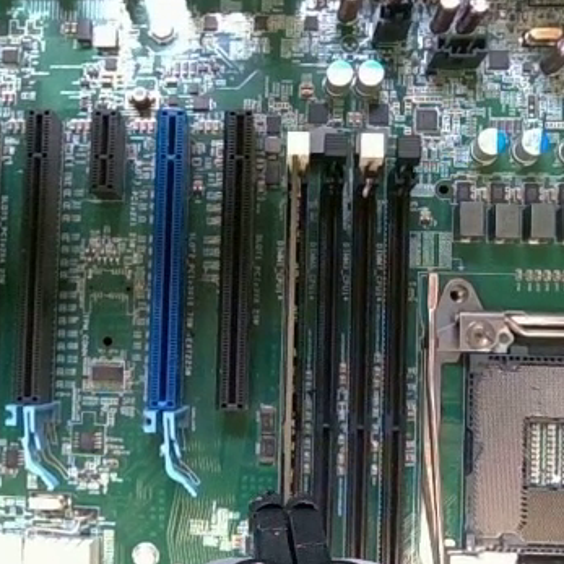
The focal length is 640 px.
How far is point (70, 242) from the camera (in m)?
0.201
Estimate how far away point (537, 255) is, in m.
0.191
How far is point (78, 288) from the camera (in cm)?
20.0
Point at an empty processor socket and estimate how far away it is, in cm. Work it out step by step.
Pixel: (561, 433)
Edges: (550, 553), (553, 358)
Size in pixels = sqrt((553 - 550)^2 + (553 - 358)^2) = 195 px
Actual size ≈ 5.7 cm
Distance from the camera = focal length * actual size / size in pixels = 640 * 5.7 / 195 = 18.7 cm
